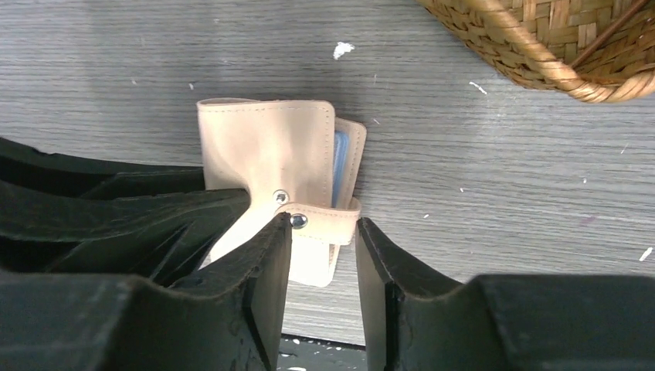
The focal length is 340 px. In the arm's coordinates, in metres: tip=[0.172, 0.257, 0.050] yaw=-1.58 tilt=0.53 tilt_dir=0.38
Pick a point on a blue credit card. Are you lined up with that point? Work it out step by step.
Blue credit card: pixel (342, 139)
Going straight down, the gripper lands at: (332, 204)
Offset right in the image ≈ 0.001 m
Offset up in the image ≈ 0.030 m
Image right, in the arm's axes = (cos(yaw), sin(yaw)) = (cos(-1.58), sin(-1.58)) = (-0.009, -1.000)
Image up, in the arm's axes = (-sin(yaw), cos(yaw)) = (1.000, -0.009)
Move = offset right × image right + offset up × image up = 0.001 × (-0.009, -1.000) + 0.030 × (1.000, -0.009) = (0.030, -0.001) m
Goal = tip + move = (0.172, 0.257) + (0.030, -0.001) = (0.202, 0.256) m
Length of the move = √(0.030² + (-0.001)²) = 0.030 m
Lined up (within 0.02 m)? 0.030 ≥ 0.02, so no
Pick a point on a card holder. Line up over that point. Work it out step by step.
Card holder: pixel (280, 148)
Going straight down, the gripper lands at: (332, 204)
Offset right in the image ≈ -0.026 m
Offset up in the image ≈ 0.028 m
Image right, in the arm's axes = (cos(yaw), sin(yaw)) = (cos(-1.58), sin(-1.58)) = (-0.009, -1.000)
Image up, in the arm's axes = (-sin(yaw), cos(yaw)) = (1.000, -0.009)
Move = offset right × image right + offset up × image up = -0.026 × (-0.009, -1.000) + 0.028 × (1.000, -0.009) = (0.028, 0.026) m
Goal = tip + move = (0.172, 0.257) + (0.028, 0.026) = (0.200, 0.283) m
Length of the move = √(0.028² + 0.026²) = 0.038 m
Lined up to begin with (within 0.02 m)? 0.038 ≥ 0.02, so no
